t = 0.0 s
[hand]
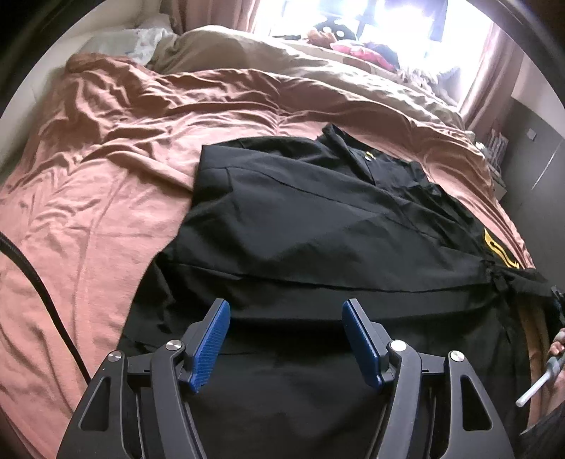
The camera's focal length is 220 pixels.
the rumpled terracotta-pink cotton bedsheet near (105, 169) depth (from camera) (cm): 25.8
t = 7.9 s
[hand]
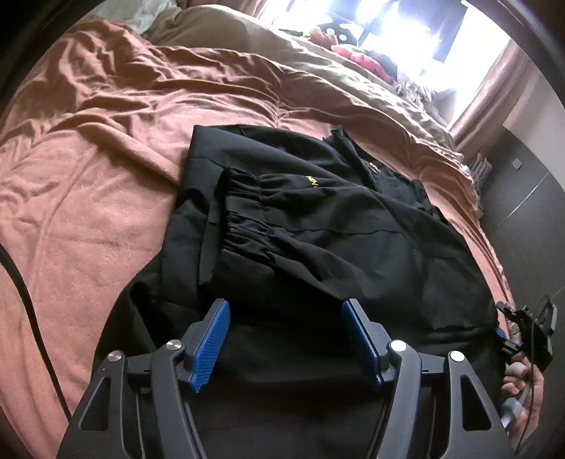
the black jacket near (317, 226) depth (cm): 17.9
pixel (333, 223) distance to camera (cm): 18.6
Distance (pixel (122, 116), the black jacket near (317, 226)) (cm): 31.8
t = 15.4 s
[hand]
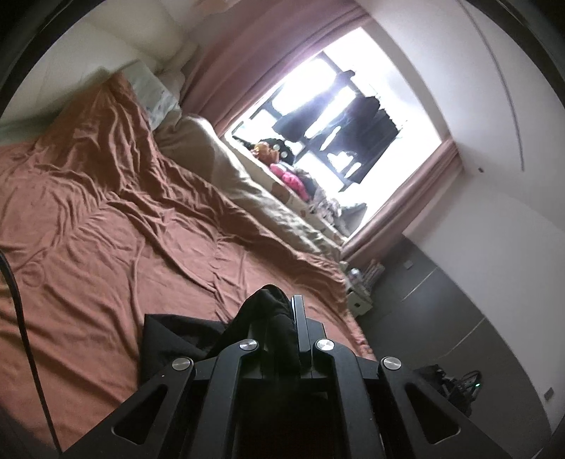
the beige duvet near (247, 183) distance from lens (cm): 122.4
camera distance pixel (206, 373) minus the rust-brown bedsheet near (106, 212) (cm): -36.3
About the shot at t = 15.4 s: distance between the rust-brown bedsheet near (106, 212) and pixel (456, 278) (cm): 232.3
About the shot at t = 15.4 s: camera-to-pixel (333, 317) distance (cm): 100.6
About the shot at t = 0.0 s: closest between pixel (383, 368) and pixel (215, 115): pixel (383, 368)
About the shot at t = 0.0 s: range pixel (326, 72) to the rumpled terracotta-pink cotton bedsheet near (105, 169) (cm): 77.7
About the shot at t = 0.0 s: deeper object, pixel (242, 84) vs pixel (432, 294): pixel (242, 84)
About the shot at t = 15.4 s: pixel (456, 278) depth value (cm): 148.4
